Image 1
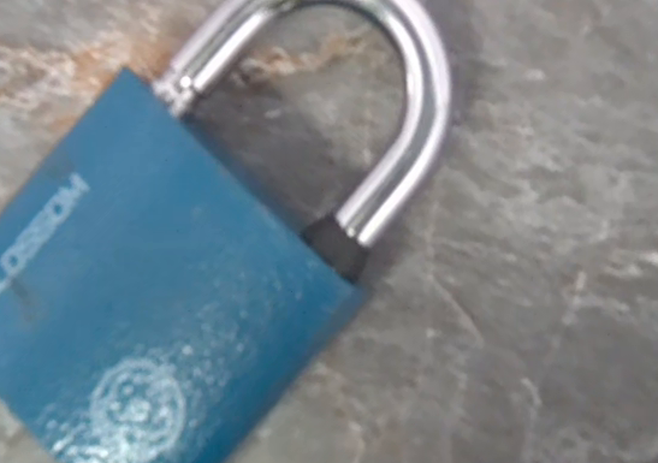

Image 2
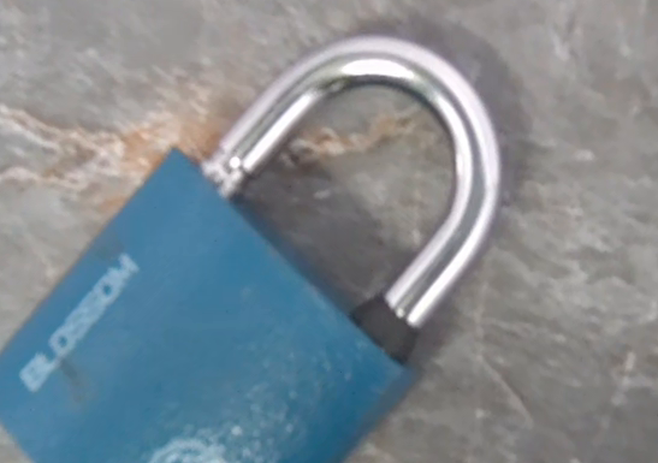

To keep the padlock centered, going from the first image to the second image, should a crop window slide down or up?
down
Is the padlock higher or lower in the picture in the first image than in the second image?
higher
